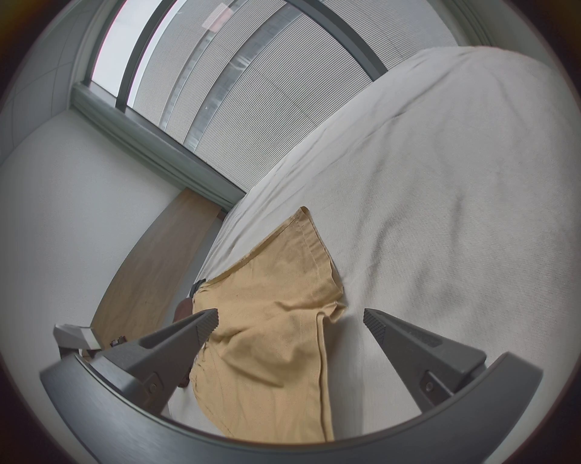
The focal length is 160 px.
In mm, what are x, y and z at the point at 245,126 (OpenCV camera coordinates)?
(-307, -734, 929)

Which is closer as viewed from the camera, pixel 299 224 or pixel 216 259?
pixel 299 224

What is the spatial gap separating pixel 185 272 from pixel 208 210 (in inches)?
24.20

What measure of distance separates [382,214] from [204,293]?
50.2 centimetres

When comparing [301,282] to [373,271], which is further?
[301,282]

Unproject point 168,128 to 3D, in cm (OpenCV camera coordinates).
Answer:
(-103.5, -89.0, 96.6)

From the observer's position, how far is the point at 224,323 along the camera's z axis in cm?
25.3

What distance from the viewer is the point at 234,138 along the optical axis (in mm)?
1006

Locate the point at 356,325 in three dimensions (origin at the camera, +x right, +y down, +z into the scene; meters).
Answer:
(0.068, 0.094, 0.137)

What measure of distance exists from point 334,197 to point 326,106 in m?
0.87

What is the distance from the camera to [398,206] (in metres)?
0.17

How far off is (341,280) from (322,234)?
9.4cm

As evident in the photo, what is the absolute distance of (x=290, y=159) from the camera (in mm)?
804

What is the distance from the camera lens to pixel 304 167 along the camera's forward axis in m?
0.53

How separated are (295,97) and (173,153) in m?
1.04

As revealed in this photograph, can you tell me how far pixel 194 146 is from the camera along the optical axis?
42.35 inches

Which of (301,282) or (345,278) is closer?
(345,278)

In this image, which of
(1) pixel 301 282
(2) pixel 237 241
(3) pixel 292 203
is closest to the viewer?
(1) pixel 301 282

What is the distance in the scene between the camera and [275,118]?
87.6 cm

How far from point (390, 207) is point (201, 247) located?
125.5 centimetres

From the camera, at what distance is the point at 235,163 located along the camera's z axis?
116.7cm

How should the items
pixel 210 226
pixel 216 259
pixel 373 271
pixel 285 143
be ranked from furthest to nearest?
pixel 210 226
pixel 285 143
pixel 216 259
pixel 373 271

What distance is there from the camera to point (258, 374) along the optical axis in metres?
0.16
